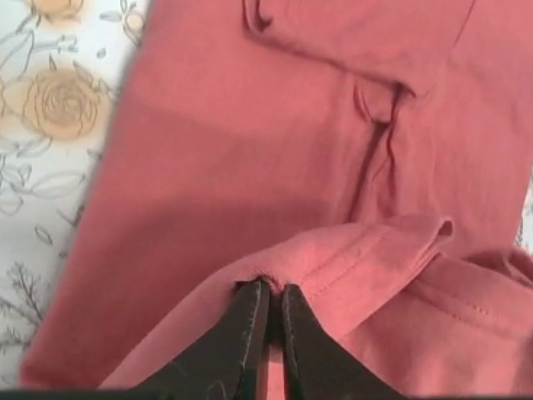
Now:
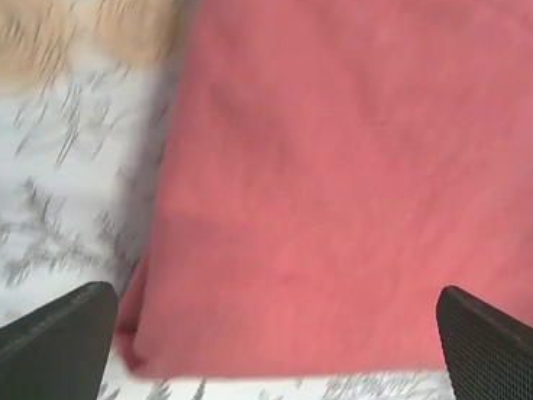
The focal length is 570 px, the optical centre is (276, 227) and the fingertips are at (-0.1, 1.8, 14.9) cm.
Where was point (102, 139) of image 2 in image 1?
[21, 201]
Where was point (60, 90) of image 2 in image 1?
out of view
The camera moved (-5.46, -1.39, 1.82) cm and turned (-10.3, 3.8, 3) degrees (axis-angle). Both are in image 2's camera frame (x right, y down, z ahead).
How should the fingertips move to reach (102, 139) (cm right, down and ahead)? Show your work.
Match in image 1: (21, 201)
Lens distortion: small
Without the rotation = (21, 201) rotated by (10.3, -3.8, -3) degrees = (-36, 109)
Parallax in x = -36 − 102 = -138 px
Pixels from centre = -36 − 276 = -312 px
Depth = (focal length × move right − pixels from centre × move ahead) / parallax = (570 × (-5.46) − (-312) × 1.82) / (-138) = (-3112.2 − (-567.84)) / (-138) = -2544.36 / (-138) = 18.4 cm
Right of the camera = (x − centre x) × depth / focal length = (102 − 276) × 18.4 / 570 = -5.6 cm
Down from the camera = (y − centre y) × depth / focal length = (139 − 227) × 18.4 / 570 = -2.8 cm
From the fingertips = (right, down, depth) − fingertips = (-5.6, -2.8, 18.4) − (-0.1, 1.8, 14.9) = (-5.5, -4.6, 3.5) cm
Between the fingers? no
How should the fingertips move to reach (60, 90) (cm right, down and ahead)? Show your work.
Match in image 1: out of view, so can't triangulate
Depth by eye ≈ 17.3 cm
Right of the camera = (x − centre x) × depth / focal length = (60 − 276) × 17.3 / 570 = -6.6 cm
Down from the camera = (y − centre y) × depth / focal length = (90 − 227) × 17.3 / 570 = -4.2 cm
From the fingertips = (right, down, depth) − fingertips = (-6.6, -4.2, 17.3) − (-0.1, 1.8, 14.9) = (-6.5, -6.0, 2.4) cm
Between the fingers? no
